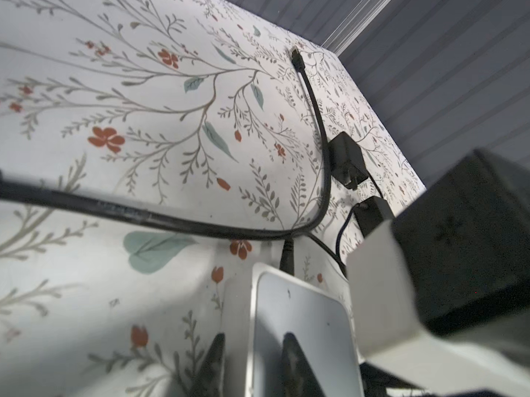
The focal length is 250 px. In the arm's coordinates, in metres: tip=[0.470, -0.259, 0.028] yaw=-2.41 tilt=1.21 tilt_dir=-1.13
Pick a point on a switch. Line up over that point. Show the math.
Switch: at (306, 322)
Going straight down, the gripper lands at: (252, 350)
Error right in the image ≈ 0.029 m
Error up in the image ≈ 0.013 m
Image right, in the arm's axes = (cos(yaw), sin(yaw)) = (cos(-2.41), sin(-2.41)) = (-0.744, -0.668)
Image up, in the arm's axes = (-sin(yaw), cos(yaw)) = (0.668, -0.744)
Move = error right × image right + error up × image up = 0.029 × (-0.744, -0.668) + 0.013 × (0.668, -0.744) = (-0.013, -0.029) m
Target = tip + move = (0.470, -0.259) + (-0.013, -0.029) = (0.457, -0.288) m
Length of the move = √((-0.013)² + (-0.029)²) = 0.032 m
Lined up already (within 0.02 m)? 0.032 ≥ 0.02, so no
